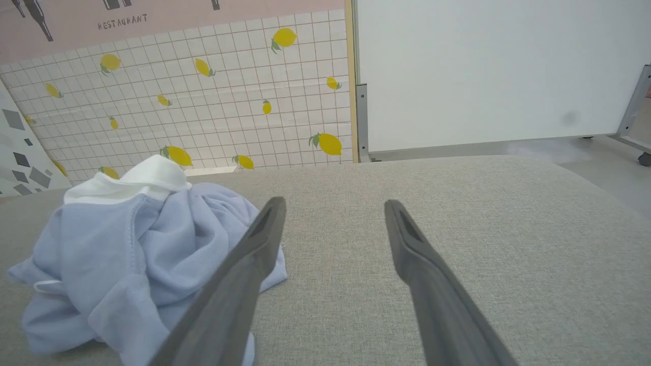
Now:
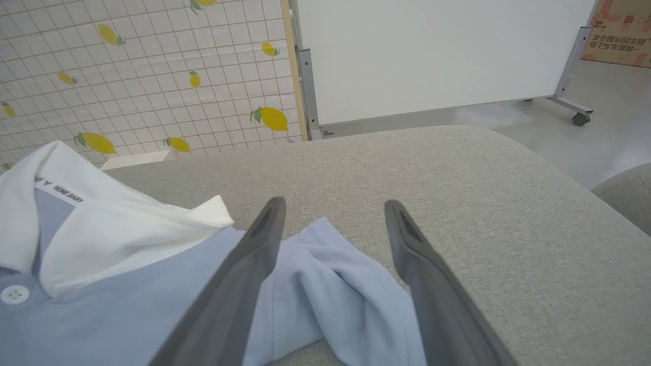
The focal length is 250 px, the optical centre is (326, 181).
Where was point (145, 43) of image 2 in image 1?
[230, 76]
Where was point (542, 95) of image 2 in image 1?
[604, 133]
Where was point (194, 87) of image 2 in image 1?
[265, 114]
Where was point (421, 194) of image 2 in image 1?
[484, 211]
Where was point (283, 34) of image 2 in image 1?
[346, 71]
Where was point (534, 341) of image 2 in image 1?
[593, 335]
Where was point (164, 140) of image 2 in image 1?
[233, 157]
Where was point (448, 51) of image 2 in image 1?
[501, 87]
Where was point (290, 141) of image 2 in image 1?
[340, 163]
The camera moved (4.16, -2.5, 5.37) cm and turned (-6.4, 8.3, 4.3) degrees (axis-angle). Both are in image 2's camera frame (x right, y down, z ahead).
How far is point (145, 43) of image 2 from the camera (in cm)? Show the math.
In image 1: (230, 76)
Lens distortion: too large to triangulate
Depth by eye ≈ 65.2 cm
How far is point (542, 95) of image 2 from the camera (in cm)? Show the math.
In image 1: (604, 133)
Lens distortion: too large to triangulate
Depth by eye ≈ 108.7 cm
